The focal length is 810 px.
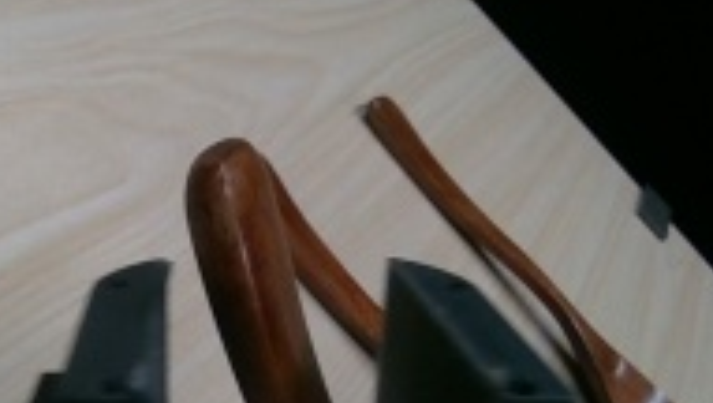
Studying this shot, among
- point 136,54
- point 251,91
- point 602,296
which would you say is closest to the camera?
point 136,54

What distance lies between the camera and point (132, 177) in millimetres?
198

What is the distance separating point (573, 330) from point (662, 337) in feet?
0.330

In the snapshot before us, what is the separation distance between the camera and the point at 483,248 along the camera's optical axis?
30.6cm

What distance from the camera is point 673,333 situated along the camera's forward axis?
385 mm

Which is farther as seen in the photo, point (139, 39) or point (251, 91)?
point (251, 91)

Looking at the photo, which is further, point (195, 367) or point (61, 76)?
point (61, 76)

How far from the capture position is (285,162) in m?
0.252

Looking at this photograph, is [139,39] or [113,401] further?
[139,39]

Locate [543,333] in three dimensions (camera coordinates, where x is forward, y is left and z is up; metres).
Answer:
(0.298, -0.064, -0.047)

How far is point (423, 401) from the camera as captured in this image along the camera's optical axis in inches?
3.61

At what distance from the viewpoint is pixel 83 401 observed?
0.068 meters

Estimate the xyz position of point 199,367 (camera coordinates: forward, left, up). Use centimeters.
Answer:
(17.4, 3.4, -3.7)

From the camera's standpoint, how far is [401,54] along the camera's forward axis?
370 millimetres

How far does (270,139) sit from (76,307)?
0.347ft

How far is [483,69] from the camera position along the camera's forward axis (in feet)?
1.419

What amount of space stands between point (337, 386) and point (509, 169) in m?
0.192

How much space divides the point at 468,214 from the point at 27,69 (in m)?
0.165

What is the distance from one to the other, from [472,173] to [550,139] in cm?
10.7

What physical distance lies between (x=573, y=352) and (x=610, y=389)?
2.4 centimetres

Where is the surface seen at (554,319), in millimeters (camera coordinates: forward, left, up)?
(297, -67, -42)

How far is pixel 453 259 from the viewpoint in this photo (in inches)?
11.30

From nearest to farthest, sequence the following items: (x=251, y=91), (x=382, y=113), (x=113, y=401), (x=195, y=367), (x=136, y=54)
(x=113, y=401), (x=195, y=367), (x=136, y=54), (x=251, y=91), (x=382, y=113)
